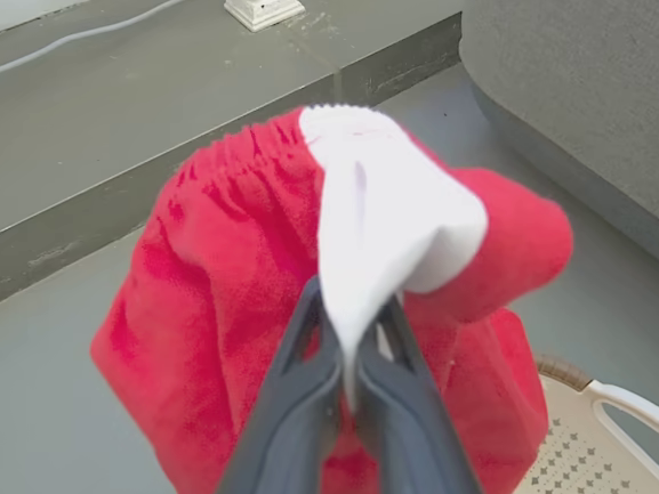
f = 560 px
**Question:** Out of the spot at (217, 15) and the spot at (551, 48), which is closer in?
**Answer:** The spot at (551, 48).

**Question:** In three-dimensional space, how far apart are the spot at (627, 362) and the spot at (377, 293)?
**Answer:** 46.2 cm.

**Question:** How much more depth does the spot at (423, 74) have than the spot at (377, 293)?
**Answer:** 60.5 cm.

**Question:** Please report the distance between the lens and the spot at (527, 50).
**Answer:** 45.0 cm.

